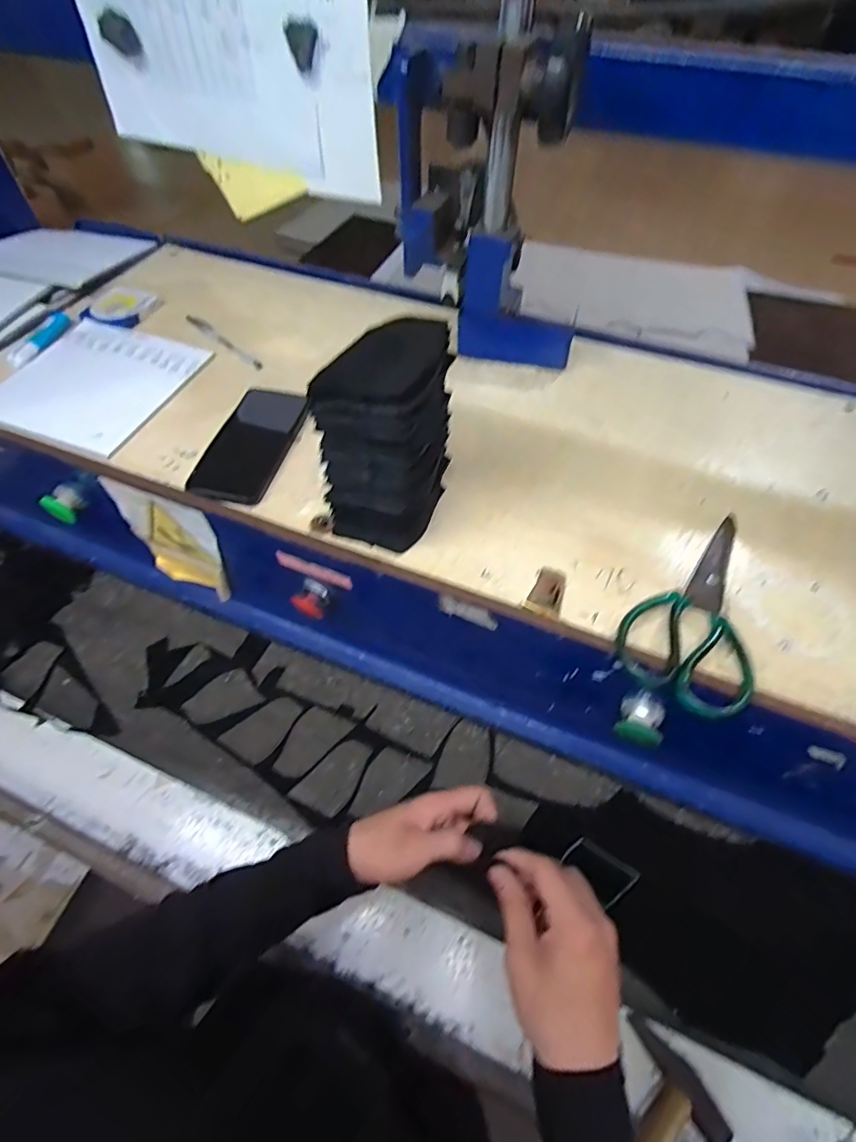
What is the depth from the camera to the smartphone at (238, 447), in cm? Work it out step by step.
Edge pixels: (284, 393), (217, 501)
Physical size across the line of sight ~ 13.4 cm
Size in the image = sqrt((284 - 217)**2 + (501 - 393)**2) = 127 px
Focal length ~ 500 px
Distance from the camera = focal length * physical size / size in the image = 500 * 13.4 / 127 = 52.8 cm
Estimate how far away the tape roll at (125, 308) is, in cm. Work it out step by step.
Edge pixels: (80, 315), (161, 300)
Physical size across the line of sight ~ 10.6 cm
Size in the image = sqrt((161 - 80)**2 + (315 - 300)**2) = 82 px
Distance from the camera = focal length * physical size / size in the image = 500 * 10.6 / 82 = 64.6 cm
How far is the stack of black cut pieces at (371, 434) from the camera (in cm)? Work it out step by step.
Edge pixels: (404, 317), (396, 553)
Physical size across the line of sight ~ 19.5 cm
Size in the image = sqrt((404 - 396)**2 + (553 - 317)**2) = 236 px
Distance from the camera = focal length * physical size / size in the image = 500 * 19.5 / 236 = 41.3 cm
